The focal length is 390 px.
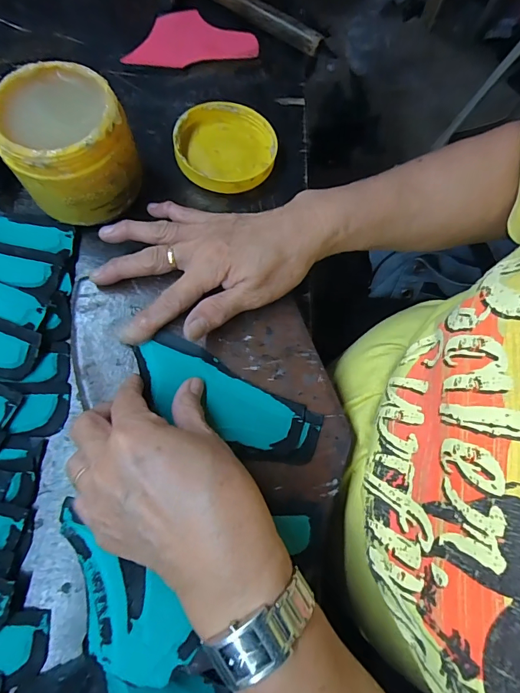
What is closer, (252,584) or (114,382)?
(252,584)

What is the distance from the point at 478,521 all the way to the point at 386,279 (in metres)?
0.361

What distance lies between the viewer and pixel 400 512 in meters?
0.227

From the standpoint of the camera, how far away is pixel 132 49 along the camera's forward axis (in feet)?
1.325

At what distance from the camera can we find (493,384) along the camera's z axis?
0.188m

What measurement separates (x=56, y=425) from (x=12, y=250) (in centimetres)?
14.3

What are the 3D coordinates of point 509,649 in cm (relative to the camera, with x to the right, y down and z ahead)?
(9.3, 11.2, 15.3)

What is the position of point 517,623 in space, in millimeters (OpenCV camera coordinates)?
(96, 102, 152)

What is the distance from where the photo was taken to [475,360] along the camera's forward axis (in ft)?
0.653

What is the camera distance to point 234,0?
1.357 ft

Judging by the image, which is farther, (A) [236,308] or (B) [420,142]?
(B) [420,142]

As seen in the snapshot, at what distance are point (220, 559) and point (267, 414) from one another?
0.109 metres

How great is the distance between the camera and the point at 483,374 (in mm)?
194

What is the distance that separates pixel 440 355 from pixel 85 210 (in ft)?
0.931

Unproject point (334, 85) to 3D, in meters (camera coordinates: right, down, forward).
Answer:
(0.258, -0.905, 1.320)

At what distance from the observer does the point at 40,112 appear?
278 millimetres

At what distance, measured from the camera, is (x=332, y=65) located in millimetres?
1391

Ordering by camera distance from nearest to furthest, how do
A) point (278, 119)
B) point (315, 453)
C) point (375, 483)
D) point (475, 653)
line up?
point (475, 653), point (375, 483), point (315, 453), point (278, 119)

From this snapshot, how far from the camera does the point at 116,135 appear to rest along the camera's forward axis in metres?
0.282

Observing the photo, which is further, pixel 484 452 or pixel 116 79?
pixel 116 79

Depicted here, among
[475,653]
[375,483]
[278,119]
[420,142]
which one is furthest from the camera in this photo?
[420,142]

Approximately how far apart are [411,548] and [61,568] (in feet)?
0.727

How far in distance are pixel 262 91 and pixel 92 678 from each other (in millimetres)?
497
